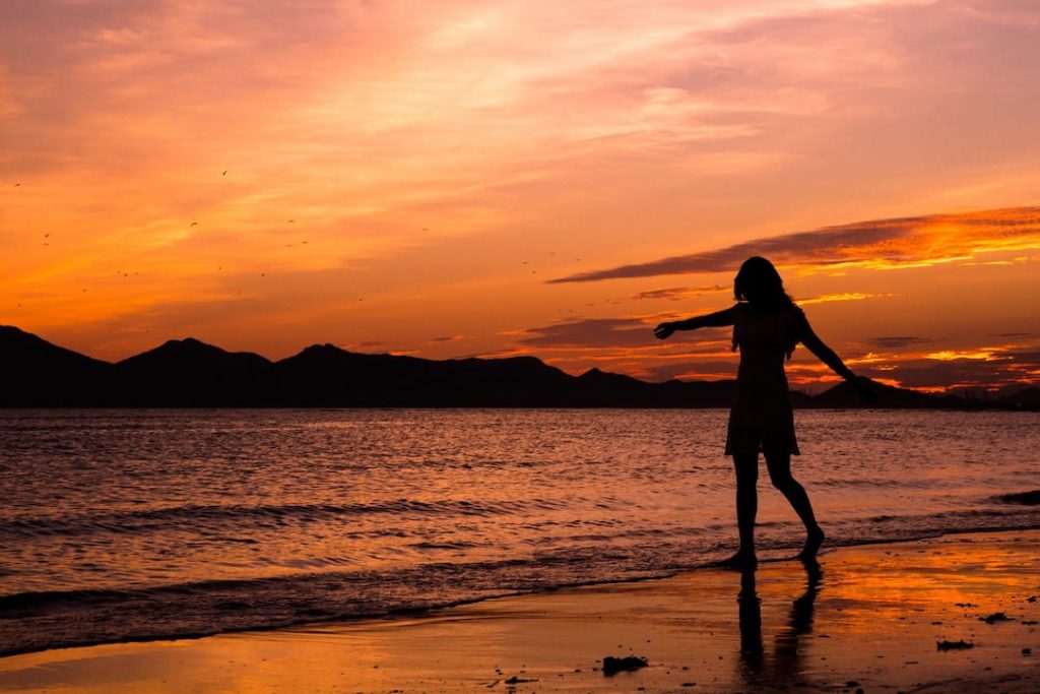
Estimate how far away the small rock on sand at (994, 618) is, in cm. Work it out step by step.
Edge pixels: (980, 621), (1007, 615)
Actual span ≈ 16.6 cm
Span in pixels = √((1007 - 980)² + (621 - 615)²) = 28 px
Focal length ≈ 1200 px
Distance from the camera = focal length × actual span / span in pixels = 1200 × 16.6 / 28 = 711.4 cm
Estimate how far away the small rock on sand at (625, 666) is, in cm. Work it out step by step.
Edge pixels: (601, 666), (648, 664)
Actual span ≈ 24.1 cm
Span in pixels = √((648 - 601)² + (666 - 664)²) = 47 px
Distance from the camera = focal length × actual span / span in pixels = 1200 × 24.1 / 47 = 615.3 cm
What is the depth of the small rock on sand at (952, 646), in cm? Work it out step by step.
Edge pixels: (936, 645), (974, 645)
Actual span ≈ 19.9 cm
Span in pixels = 974 - 936 = 38 px
Distance from the camera = focal length × actual span / span in pixels = 1200 × 19.9 / 38 = 628.4 cm
